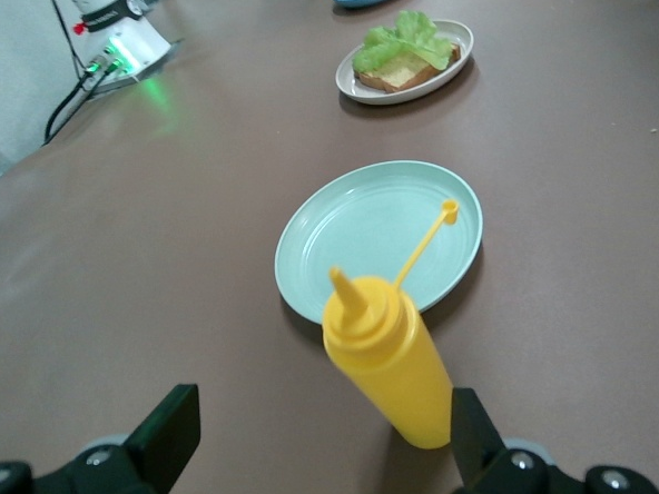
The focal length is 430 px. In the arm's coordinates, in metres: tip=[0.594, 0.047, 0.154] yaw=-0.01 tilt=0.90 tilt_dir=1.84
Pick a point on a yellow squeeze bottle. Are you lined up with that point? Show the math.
Yellow squeeze bottle: pixel (379, 343)
Going straight down, the gripper lands at: (420, 486)
Offset right in the image: about 0.018 m (measured in the arm's xy plane; from this camera angle, the point appears left of the landing spot)
Offset up in the image: about 0.024 m
Image right, in the arm's axes = (cos(yaw), sin(yaw)) = (cos(-0.01), sin(-0.01)) = (1.000, -0.010)
Image up, in the arm's axes = (-sin(yaw), cos(yaw)) = (0.010, 1.000)
Move = offset right * image right + offset up * image up = 0.018 * (1.000, -0.010) + 0.024 * (0.010, 1.000) = (0.018, 0.024) m
Goal = tip + move = (0.594, 0.047) + (0.018, 0.024) = (0.612, 0.071) m
Length of the move = sqrt(0.018^2 + 0.024^2) = 0.030 m
Lined up (within 0.02 m)? 0.030 >= 0.02, so no
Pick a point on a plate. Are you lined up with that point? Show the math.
Plate: pixel (363, 224)
Going straight down, the gripper lands at: (420, 486)
Offset right in the image: about -0.031 m
Offset up in the image: about 0.240 m
Image right, in the arm's axes = (cos(yaw), sin(yaw)) = (cos(-0.01), sin(-0.01)) = (1.000, -0.010)
Image up, in the arm's axes = (-sin(yaw), cos(yaw)) = (0.010, 1.000)
Move = offset right * image right + offset up * image up = -0.031 * (1.000, -0.010) + 0.240 * (0.010, 1.000) = (-0.029, 0.240) m
Goal = tip + move = (0.594, 0.047) + (-0.029, 0.240) = (0.565, 0.287) m
Length of the move = sqrt((-0.029)^2 + 0.240^2) = 0.242 m
Lined up (within 0.02 m)? 0.242 >= 0.02, so no
